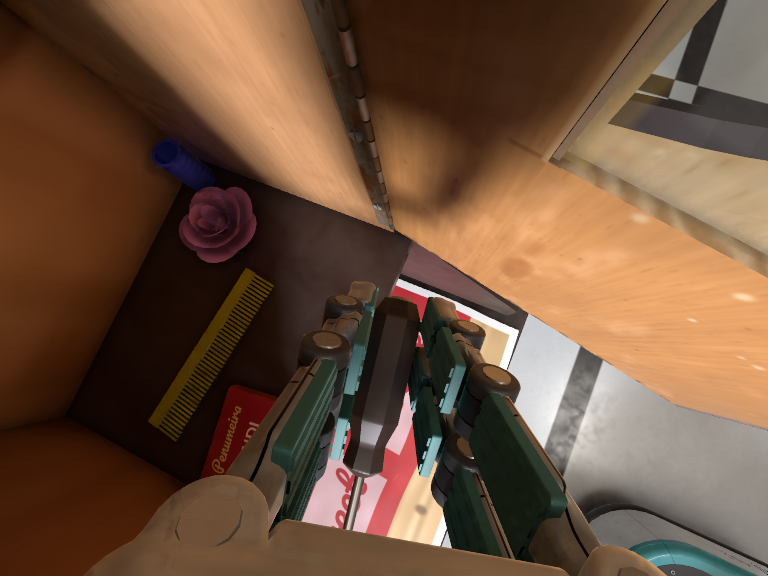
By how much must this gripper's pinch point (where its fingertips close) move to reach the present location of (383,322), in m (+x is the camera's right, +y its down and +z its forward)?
(-0.004, -0.012, 0.013)

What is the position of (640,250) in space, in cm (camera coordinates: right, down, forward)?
(9.1, -1.3, 11.4)

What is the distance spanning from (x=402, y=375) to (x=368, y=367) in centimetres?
1.7

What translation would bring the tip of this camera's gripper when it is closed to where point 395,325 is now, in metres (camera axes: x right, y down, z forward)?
(0.001, -0.011, 0.012)

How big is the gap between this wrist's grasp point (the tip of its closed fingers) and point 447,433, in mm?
42

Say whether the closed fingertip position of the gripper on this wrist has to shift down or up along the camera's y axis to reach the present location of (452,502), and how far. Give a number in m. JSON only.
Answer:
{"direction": "down", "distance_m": 0.035}

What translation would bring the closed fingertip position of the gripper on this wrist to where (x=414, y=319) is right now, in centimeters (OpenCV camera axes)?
(1.1, -1.4, 1.6)

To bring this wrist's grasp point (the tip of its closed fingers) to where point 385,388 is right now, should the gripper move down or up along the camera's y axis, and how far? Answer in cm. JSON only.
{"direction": "down", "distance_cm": 1.9}

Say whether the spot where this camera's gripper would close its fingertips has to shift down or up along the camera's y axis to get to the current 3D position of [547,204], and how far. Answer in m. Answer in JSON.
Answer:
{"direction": "up", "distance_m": 0.061}

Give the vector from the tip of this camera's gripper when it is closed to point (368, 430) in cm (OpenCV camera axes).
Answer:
(-1.2, 3.8, 0.7)

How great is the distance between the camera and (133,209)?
0.301 m

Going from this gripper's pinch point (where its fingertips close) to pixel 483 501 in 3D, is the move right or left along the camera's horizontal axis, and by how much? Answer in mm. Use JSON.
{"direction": "right", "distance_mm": 23}

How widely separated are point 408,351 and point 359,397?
0.107 ft

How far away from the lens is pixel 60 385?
30.0 cm

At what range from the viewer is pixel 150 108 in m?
0.253

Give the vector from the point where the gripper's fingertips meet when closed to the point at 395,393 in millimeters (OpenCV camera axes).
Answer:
(1, 22, 10)

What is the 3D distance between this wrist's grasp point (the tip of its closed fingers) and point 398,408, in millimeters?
32

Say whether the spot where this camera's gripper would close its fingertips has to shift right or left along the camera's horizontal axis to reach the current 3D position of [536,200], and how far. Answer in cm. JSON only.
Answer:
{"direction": "right", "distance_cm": 5.5}

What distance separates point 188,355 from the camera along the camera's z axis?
1.023 feet

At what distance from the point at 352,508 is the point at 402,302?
103 mm
